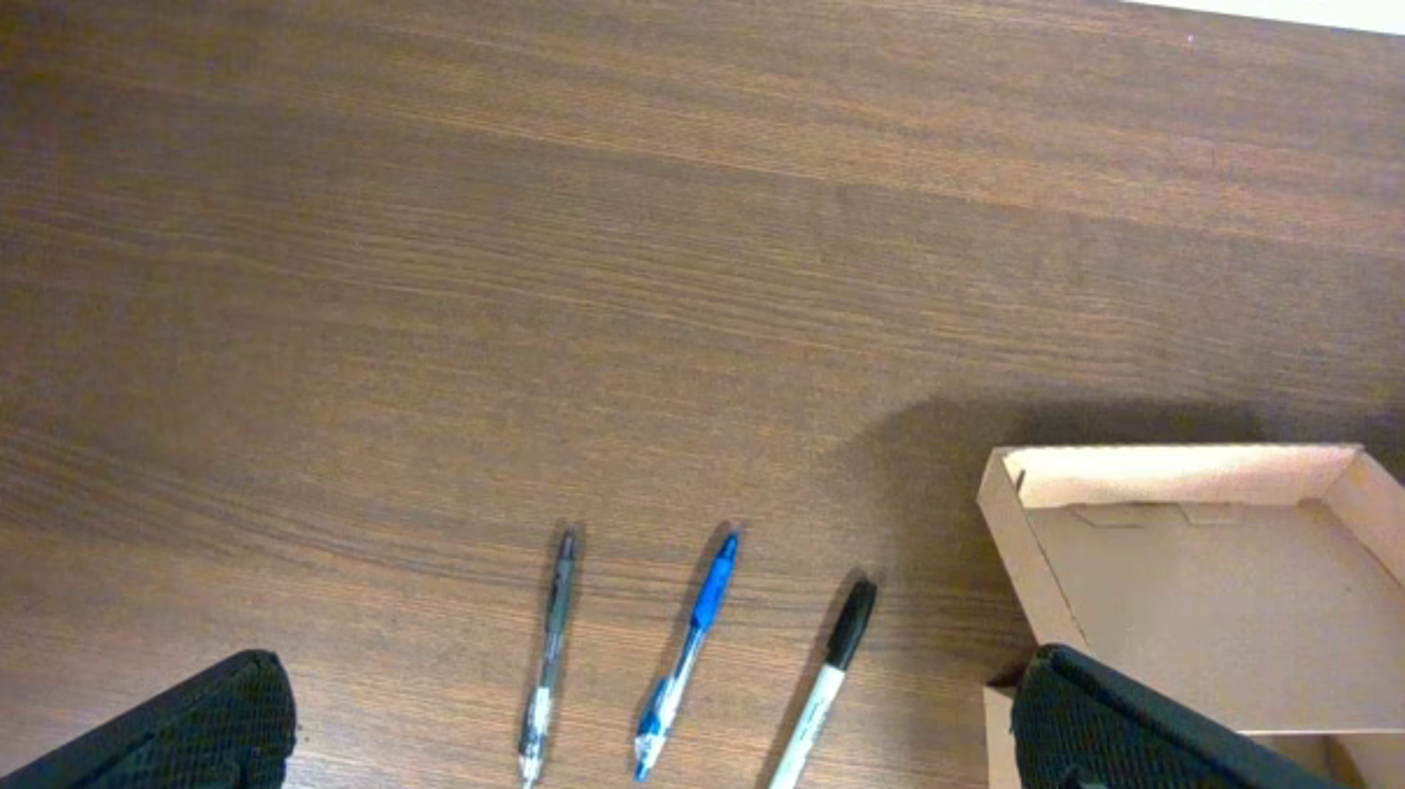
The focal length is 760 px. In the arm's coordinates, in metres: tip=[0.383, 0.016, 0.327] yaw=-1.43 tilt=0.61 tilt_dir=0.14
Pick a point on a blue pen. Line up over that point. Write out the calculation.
Blue pen: pixel (657, 720)
Where the gripper would land: (659, 571)
Gap right in the image: about 0.000 m
Gap up in the image: about -0.080 m
Image right, in the arm's axes = (cos(yaw), sin(yaw)) = (cos(-1.43), sin(-1.43)) = (0.140, -0.990)
Image up, in the arm's axes = (-sin(yaw), cos(yaw)) = (0.990, 0.140)
Move = gap right * image right + gap up * image up = 0.000 * (0.140, -0.990) + (-0.080) * (0.990, 0.140) = (-0.079, -0.011) m
Goal = tip + move = (0.383, 0.016) + (-0.079, -0.011) = (0.304, 0.005) m
Length of the move = sqrt((-0.079)^2 + (-0.011)^2) = 0.080 m
Lined up before moving (within 0.02 m)? 0.080 >= 0.02, so no
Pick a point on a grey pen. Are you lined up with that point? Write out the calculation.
Grey pen: pixel (545, 694)
Where the gripper would land: (659, 571)
Gap right in the image: about -0.062 m
Gap up in the image: about -0.068 m
Image right, in the arm's axes = (cos(yaw), sin(yaw)) = (cos(-1.43), sin(-1.43)) = (0.140, -0.990)
Image up, in the arm's axes = (-sin(yaw), cos(yaw)) = (0.990, 0.140)
Move = gap right * image right + gap up * image up = -0.062 * (0.140, -0.990) + (-0.068) * (0.990, 0.140) = (-0.076, 0.052) m
Goal = tip + move = (0.383, 0.016) + (-0.076, 0.052) = (0.307, 0.068) m
Length of the move = sqrt((-0.076)^2 + 0.052^2) = 0.092 m
Lined up (within 0.02 m)? 0.092 >= 0.02, so no
